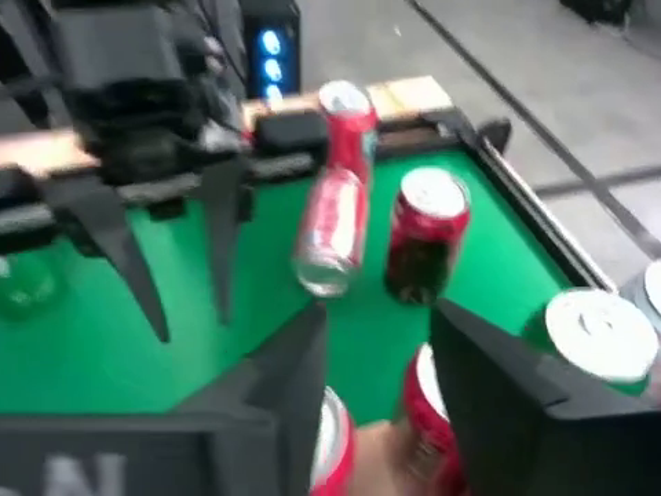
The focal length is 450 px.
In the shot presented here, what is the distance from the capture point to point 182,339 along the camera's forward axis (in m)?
0.412

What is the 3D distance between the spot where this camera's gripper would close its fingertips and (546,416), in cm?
5.3

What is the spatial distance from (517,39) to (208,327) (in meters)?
3.028

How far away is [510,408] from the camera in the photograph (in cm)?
6.8

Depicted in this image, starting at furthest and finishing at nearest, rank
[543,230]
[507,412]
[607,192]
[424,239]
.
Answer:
[607,192]
[543,230]
[424,239]
[507,412]

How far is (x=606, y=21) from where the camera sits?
9.354 ft

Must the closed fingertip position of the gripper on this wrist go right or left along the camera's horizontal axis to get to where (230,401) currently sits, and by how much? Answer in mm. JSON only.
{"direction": "left", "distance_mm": 27}

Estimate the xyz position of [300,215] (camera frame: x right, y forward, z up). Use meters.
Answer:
(-0.033, 0.518, 0.037)

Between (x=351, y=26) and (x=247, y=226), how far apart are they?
9.013 feet

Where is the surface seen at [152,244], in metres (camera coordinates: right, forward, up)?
(-0.192, 0.489, 0.004)

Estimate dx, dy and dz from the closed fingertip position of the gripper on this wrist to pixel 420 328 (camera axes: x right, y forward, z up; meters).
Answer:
(0.070, 0.309, -0.057)

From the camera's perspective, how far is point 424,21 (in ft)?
9.627

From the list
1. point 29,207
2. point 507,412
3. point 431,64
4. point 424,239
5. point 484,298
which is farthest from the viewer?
point 431,64

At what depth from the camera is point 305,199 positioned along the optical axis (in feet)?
1.757

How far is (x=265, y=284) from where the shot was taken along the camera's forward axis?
453 mm

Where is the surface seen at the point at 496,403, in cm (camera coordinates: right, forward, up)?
(2.7, 7.2, -2.5)

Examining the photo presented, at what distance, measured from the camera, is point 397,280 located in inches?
16.41

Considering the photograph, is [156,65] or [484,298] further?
[484,298]

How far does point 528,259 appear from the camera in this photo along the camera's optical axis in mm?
476

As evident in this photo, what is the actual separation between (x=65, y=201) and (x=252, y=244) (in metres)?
0.283

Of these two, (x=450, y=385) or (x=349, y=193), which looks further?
(x=349, y=193)

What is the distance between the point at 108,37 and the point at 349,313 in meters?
0.305

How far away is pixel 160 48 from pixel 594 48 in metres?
3.237

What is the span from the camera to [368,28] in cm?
284.7

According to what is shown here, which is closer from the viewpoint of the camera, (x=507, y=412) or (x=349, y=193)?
(x=507, y=412)

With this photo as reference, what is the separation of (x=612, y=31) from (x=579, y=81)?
2.776 ft

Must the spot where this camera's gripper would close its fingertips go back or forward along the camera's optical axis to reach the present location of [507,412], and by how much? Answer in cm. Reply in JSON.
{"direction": "back", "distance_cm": 4.0}
